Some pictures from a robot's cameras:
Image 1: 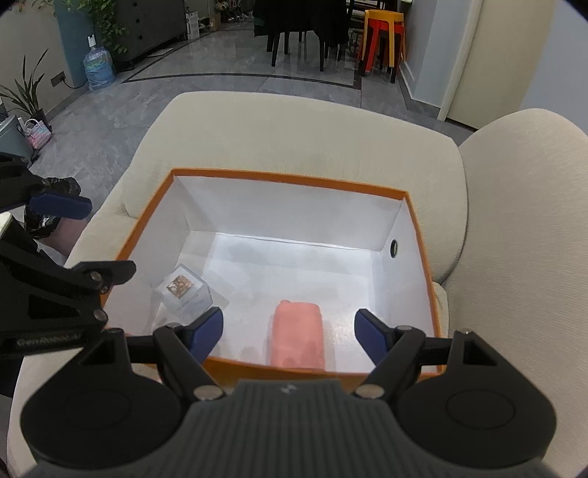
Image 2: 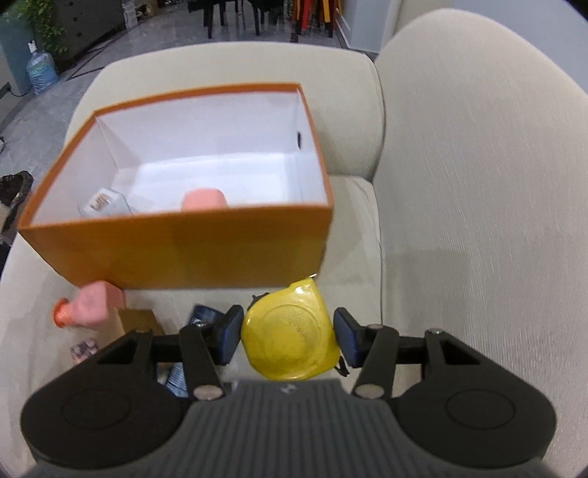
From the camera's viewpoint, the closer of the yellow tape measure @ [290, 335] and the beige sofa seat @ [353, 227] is the yellow tape measure.
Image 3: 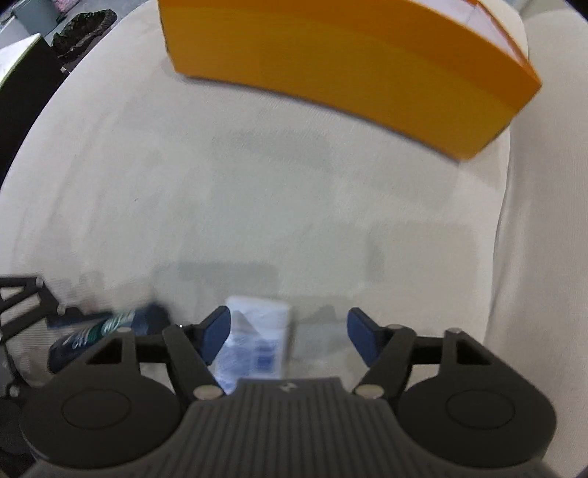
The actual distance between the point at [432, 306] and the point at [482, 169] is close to 13.7 centimetres.
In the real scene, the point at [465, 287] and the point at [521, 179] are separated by 16.7 centimetres, point to point.
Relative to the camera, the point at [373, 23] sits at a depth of 12.0 centimetres.
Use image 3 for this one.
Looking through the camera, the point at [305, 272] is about 17.8 centimetres away.
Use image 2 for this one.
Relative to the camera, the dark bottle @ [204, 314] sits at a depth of 22.3 centimetres.
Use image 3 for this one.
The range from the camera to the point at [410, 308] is 17.7 centimetres.
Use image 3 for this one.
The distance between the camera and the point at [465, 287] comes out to 18.4 centimetres.
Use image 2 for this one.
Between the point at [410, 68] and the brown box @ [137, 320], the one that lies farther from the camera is the point at [410, 68].
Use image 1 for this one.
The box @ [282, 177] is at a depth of 29.6 centimetres.
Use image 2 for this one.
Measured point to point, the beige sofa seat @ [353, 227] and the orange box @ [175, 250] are 21.2 centimetres apart.
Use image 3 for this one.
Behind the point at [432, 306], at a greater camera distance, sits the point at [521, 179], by 4.3 centimetres.
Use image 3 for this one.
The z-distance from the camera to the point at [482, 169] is 20.1 centimetres.
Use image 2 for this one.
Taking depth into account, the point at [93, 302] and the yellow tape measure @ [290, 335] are 20.6 centimetres apart.
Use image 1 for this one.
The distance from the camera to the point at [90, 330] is 8.2 centimetres.
